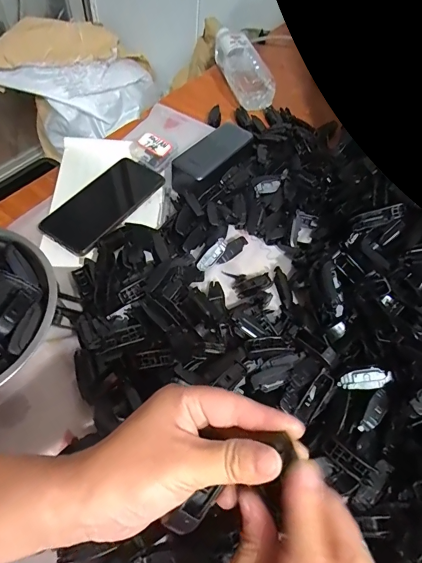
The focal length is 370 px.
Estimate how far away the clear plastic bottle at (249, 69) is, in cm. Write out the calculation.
Endpoints: (220, 29), (267, 107)
True size ≈ 16.5 cm
Size in pixels = √((267 − 220)² + (107 − 29)²) = 91 px
Depth = focal length × true size / size in pixels = 370 × 16.5 / 91 = 67.1 cm
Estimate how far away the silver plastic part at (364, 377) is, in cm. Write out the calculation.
Endpoints: (337, 383), (392, 376)
True size ≈ 5.2 cm
Size in pixels = √((392 − 337)² + (383 − 376)²) = 55 px
Depth = focal length × true size / size in pixels = 370 × 5.2 / 55 = 35.0 cm
